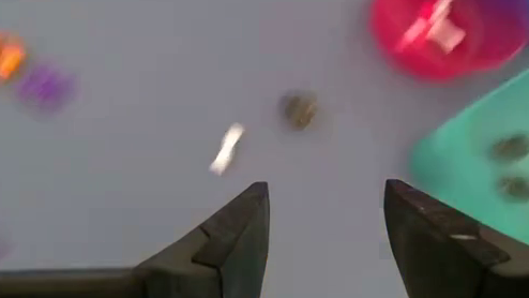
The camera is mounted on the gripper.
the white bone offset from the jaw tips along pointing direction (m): 0.110
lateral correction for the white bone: left
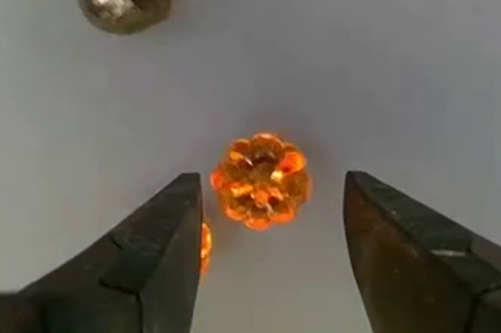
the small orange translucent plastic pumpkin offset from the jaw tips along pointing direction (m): 0.007
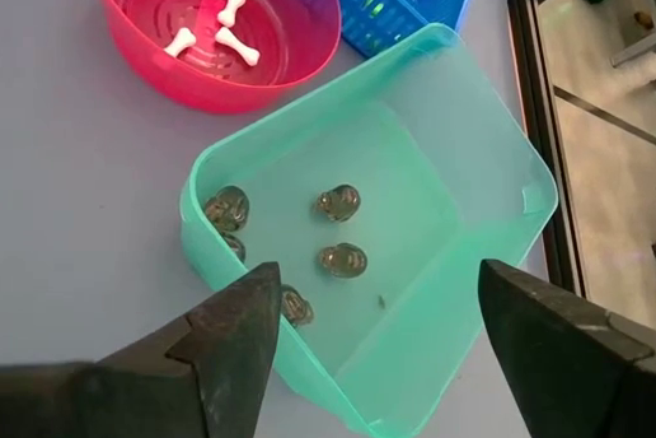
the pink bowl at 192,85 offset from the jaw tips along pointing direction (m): 0.095
